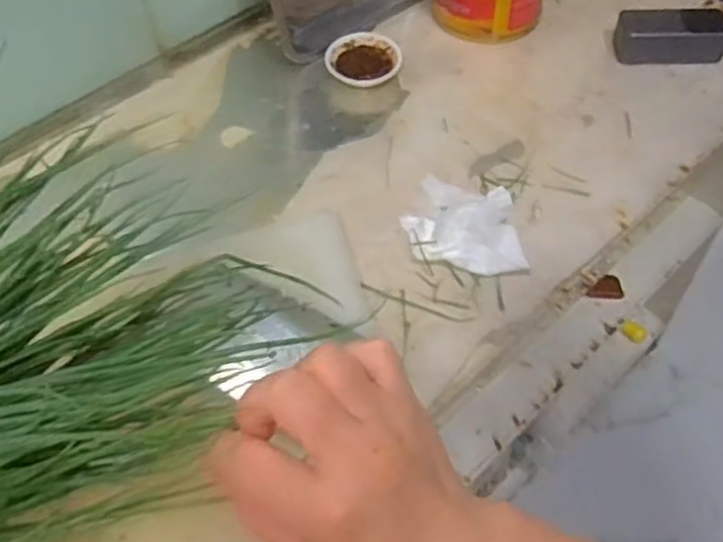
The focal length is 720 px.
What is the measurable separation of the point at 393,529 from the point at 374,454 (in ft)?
0.092

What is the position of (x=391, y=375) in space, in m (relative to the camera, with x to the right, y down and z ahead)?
(0.013, 0.043, 0.328)

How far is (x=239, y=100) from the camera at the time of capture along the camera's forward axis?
2.738 ft

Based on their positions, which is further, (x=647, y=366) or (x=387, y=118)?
(x=647, y=366)

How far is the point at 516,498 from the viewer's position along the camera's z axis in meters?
1.277

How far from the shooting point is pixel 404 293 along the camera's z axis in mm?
688

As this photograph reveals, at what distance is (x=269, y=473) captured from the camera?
303mm

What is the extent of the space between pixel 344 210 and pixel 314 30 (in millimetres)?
274

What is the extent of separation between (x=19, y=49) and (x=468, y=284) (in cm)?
49.2

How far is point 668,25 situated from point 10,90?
0.736 meters

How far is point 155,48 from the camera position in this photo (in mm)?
810

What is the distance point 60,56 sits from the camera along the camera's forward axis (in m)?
0.713

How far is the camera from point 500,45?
872 millimetres

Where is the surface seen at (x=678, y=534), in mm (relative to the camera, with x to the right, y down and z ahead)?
(535, 433, 1298)

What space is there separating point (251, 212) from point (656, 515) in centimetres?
95.6

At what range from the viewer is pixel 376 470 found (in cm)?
30.1

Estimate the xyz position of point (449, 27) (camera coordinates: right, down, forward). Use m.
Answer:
(0.112, -0.313, 0.888)

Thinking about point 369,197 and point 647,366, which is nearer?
point 369,197

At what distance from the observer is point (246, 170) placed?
760mm

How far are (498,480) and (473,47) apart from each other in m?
0.708
